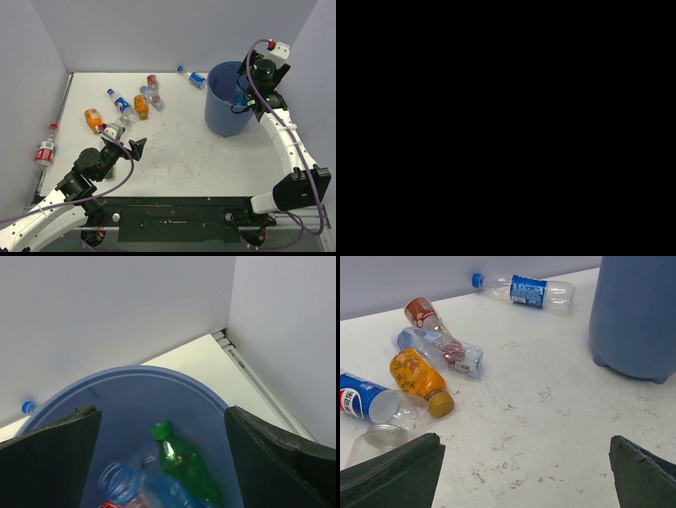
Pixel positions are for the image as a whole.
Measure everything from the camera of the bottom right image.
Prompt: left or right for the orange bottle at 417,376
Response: Left, judging by the image.

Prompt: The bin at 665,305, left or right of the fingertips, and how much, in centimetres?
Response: About 18.6 centimetres to the right.

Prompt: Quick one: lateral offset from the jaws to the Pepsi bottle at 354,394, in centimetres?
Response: Approximately 25.0 centimetres to the left.

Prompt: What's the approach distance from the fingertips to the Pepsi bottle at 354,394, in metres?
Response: Around 0.183 metres forward.

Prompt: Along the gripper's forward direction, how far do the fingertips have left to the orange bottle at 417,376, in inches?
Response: About 9.2 inches along the axis.

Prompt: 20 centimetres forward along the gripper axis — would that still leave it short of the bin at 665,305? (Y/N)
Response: Y

